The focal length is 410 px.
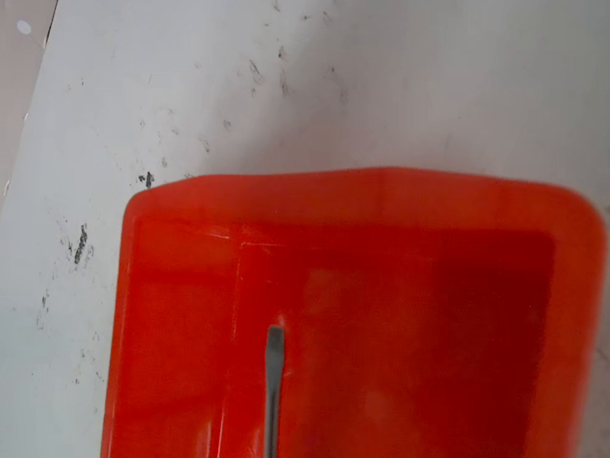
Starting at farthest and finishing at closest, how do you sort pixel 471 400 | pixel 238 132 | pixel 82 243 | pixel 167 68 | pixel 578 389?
pixel 82 243, pixel 167 68, pixel 238 132, pixel 471 400, pixel 578 389

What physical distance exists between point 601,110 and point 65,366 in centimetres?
30.9

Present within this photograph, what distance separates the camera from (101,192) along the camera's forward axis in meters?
0.27

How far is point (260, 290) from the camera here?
0.565 feet

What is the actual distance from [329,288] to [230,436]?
7.7cm

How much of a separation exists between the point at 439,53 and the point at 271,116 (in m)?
0.07

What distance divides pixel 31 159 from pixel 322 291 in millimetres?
297

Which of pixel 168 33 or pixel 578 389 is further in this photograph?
pixel 168 33

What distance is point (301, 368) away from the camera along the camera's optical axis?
16.0cm

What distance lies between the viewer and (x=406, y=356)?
5.54 inches

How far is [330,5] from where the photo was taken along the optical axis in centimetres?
18.1

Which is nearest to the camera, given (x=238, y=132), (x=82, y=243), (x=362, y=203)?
(x=362, y=203)

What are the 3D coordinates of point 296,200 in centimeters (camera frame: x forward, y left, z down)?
(10.4, 0.3, -0.6)

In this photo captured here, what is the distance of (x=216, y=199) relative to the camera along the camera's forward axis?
0.12m

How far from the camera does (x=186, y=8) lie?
235mm

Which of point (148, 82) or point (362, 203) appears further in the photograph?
point (148, 82)

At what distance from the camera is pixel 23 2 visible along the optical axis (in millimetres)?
352

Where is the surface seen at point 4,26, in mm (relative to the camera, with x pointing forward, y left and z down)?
(348, 256, -159)

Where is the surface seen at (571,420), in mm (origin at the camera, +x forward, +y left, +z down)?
(69, -43, 30)

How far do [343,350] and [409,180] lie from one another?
0.08 meters

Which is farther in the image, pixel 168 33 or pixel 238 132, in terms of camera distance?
pixel 168 33

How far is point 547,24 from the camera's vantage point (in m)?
0.14
